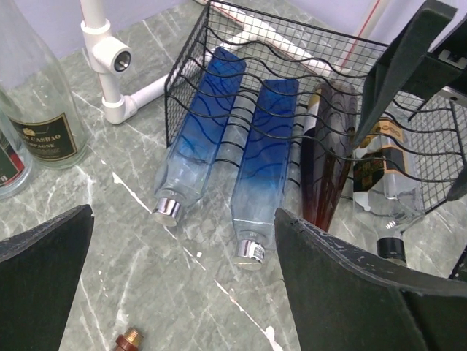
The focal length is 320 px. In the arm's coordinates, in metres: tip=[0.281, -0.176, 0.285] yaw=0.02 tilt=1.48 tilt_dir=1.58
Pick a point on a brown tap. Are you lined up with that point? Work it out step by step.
Brown tap: at (135, 336)
Going straight down, the gripper lands at: (174, 320)
Offset right in the image ≈ -0.041 m
Offset up in the image ≈ -0.021 m
Image right, in the arm's axes = (cos(yaw), sin(yaw)) = (cos(0.02), sin(0.02)) = (1.000, 0.020)
Image up, in the arm's axes = (-sin(yaw), cos(yaw)) = (-0.020, 1.000)
Move = offset right × image right + offset up × image up = -0.041 × (1.000, 0.020) + (-0.021) × (-0.020, 1.000) = (-0.041, -0.022) m
Goal = tip + move = (0.281, -0.176) + (-0.041, -0.022) = (0.240, -0.198) m
Distance to move = √((-0.041)² + (-0.022)²) = 0.047 m
Lined up (within 0.02 m)? 0.047 ≥ 0.02, so no
